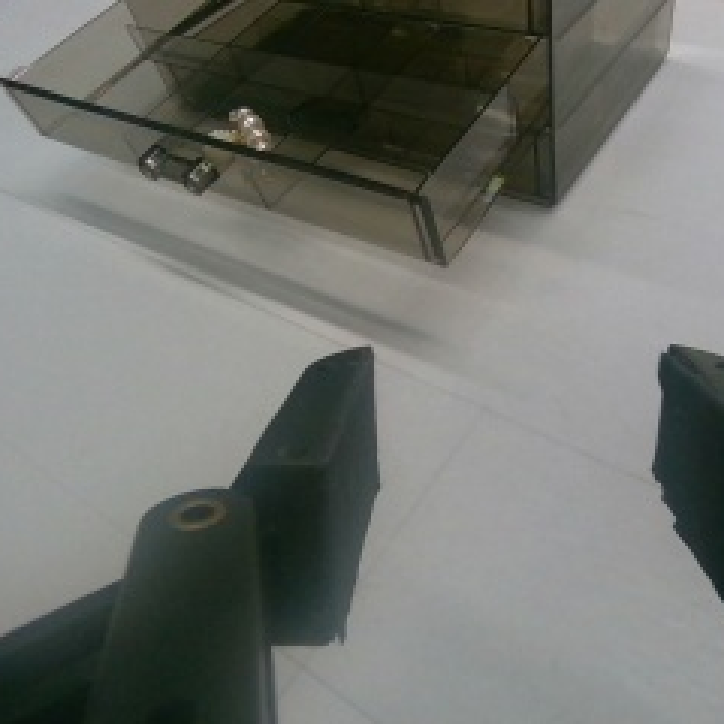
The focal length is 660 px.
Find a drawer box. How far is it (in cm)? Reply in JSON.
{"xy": [435, 104], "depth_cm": 26.4}
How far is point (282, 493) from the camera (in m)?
0.073
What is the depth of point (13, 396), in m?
0.247
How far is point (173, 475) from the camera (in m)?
0.215
